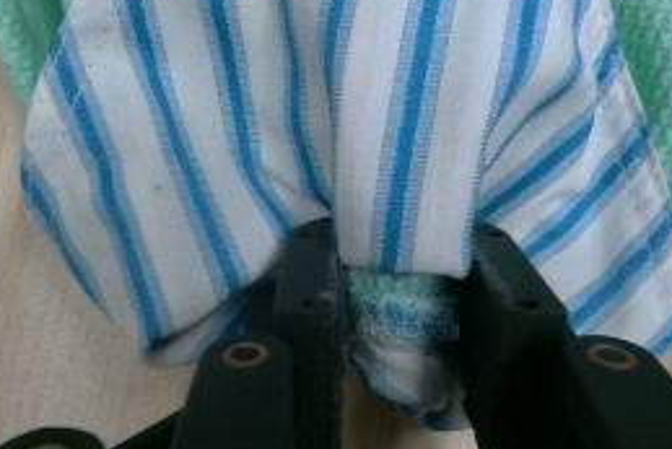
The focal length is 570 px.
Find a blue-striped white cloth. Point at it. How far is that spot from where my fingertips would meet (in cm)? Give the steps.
Where the fingertips would meet: pixel (393, 268), depth ≈ 11.4 cm
Blue-striped white cloth: pixel (359, 71), depth ≈ 7.9 cm
Forward = object depth - fingertip depth = 7.9 - 11.4 = -3.5 cm
Right of the fingertips ≈ -0.8 cm
Down from the fingertips ≈ -3.0 cm
Total distance = √(forward² + right² + down²) = √((-3.5)² + (-0.8)² + (-3.0)²) = 4.7 cm
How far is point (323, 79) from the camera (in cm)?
8.3
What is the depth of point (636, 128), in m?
0.087
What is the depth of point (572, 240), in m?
0.091
